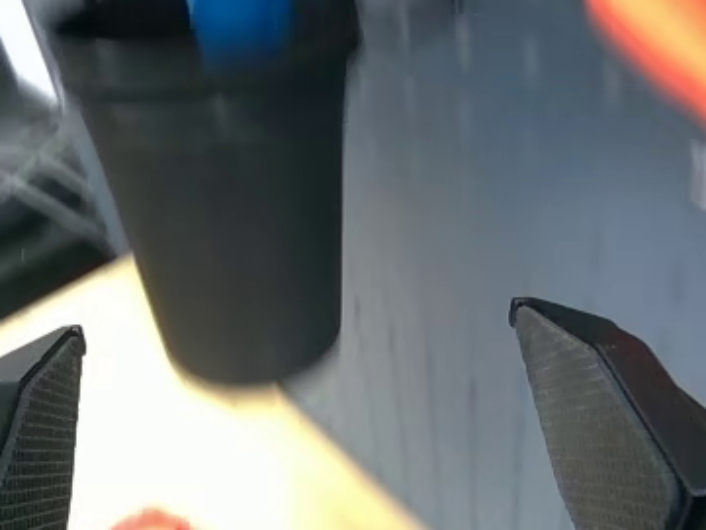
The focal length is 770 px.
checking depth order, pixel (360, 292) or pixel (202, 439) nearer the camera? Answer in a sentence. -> Of pixel (360, 292) and pixel (202, 439), the camera is closer to pixel (360, 292).
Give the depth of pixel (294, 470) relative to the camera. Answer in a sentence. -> Pixel (294, 470) has a depth from the camera of 494 millimetres.
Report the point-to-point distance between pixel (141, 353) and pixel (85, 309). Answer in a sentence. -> The vector from pixel (141, 353) to pixel (85, 309) has a length of 84 millimetres.
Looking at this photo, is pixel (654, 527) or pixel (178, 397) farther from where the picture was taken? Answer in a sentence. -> Comparing pixel (654, 527) with pixel (178, 397), the object at greater depth is pixel (178, 397).
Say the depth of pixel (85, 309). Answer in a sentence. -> Pixel (85, 309) sits 641 millimetres from the camera.
